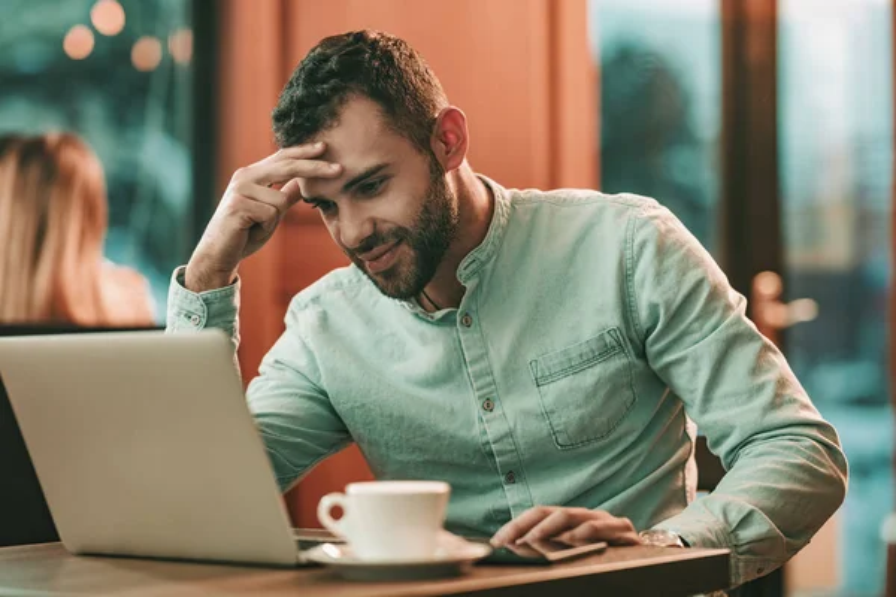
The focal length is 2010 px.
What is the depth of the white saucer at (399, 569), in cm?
167.5
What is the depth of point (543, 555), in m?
1.761
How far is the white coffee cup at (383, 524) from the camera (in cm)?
168.1
